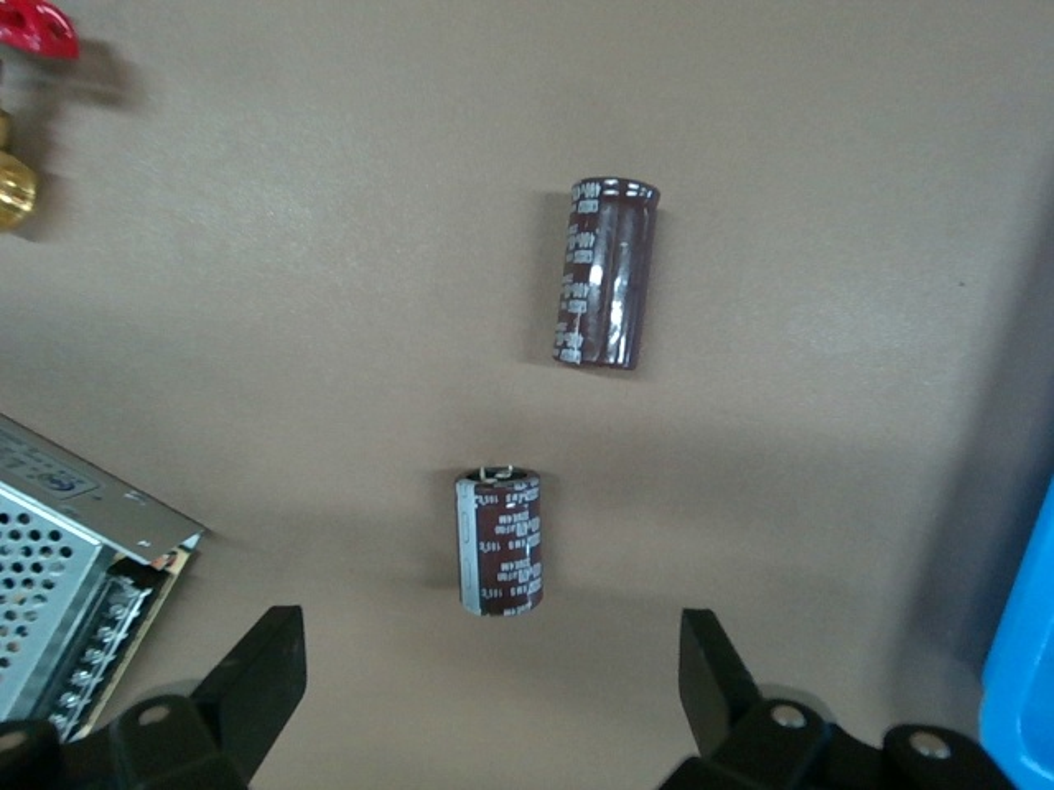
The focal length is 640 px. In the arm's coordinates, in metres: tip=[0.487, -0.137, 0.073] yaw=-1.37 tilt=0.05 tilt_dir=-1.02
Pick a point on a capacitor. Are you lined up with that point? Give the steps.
Capacitor: pixel (499, 542)
Where the gripper would land: (494, 575)
Error right in the image: about 0.002 m
Error up in the image: about 0.011 m
Image right, in the arm's axes = (cos(yaw), sin(yaw)) = (cos(-1.37), sin(-1.37)) = (0.199, -0.980)
Image up, in the arm's axes = (-sin(yaw), cos(yaw)) = (0.980, 0.199)
Move = error right * image right + error up * image up = 0.002 * (0.199, -0.980) + 0.011 * (0.980, 0.199) = (0.011, 0.000) m
New position = tip + move = (0.487, -0.137) + (0.011, 0.000) = (0.498, -0.137) m
Length of the move = sqrt(0.011^2 + 0.000^2) = 0.011 m
Lined up (within 0.02 m)? 0.011 < 0.02, so yes
